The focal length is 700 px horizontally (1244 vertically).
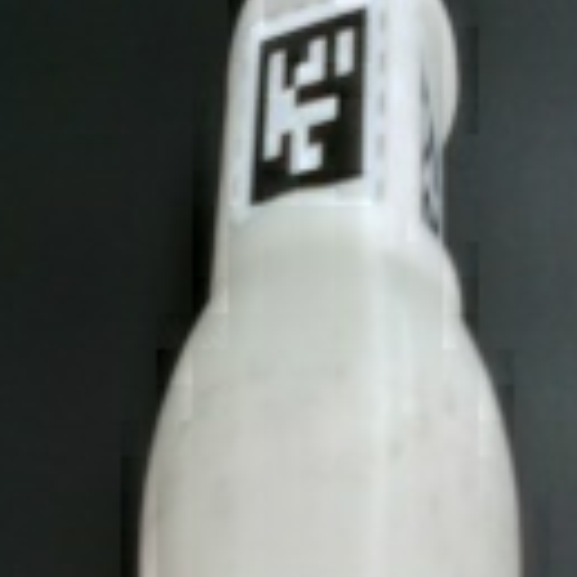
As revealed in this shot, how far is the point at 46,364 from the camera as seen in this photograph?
0.15 m

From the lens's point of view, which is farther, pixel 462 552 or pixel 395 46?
pixel 395 46

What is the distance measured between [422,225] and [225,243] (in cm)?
3.3

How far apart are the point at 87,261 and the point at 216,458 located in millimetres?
74

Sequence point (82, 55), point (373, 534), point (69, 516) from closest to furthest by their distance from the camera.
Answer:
point (373, 534)
point (69, 516)
point (82, 55)

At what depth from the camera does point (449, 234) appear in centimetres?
16.1

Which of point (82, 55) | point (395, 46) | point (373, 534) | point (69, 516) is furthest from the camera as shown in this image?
point (82, 55)

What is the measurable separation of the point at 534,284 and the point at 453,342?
6.4cm

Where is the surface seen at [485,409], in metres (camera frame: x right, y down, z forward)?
(0.028, 0.010, 0.102)

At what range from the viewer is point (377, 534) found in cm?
9.1

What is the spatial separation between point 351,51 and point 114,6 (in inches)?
2.96

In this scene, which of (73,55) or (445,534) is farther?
(73,55)

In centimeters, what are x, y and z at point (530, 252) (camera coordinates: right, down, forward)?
(5.4, -0.4, 16.1)

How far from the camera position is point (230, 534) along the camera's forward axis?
0.10m

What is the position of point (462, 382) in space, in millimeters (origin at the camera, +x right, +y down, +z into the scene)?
(25, 8, 100)

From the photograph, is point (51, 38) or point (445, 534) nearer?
point (445, 534)

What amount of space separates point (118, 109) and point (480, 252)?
86 millimetres

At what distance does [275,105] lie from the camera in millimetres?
126

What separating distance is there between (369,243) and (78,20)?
0.10 m

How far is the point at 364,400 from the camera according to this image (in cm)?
9.4

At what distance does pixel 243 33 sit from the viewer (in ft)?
0.45

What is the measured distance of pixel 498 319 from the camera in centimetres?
15.7

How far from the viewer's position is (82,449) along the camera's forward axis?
15.1cm
